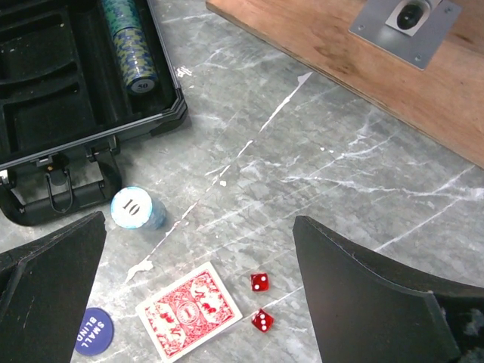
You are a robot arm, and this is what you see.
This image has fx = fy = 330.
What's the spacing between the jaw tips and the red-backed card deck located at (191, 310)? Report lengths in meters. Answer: 0.217 m
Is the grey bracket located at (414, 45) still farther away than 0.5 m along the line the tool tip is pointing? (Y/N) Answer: N
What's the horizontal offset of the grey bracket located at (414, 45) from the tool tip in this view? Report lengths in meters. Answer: 0.247 m right
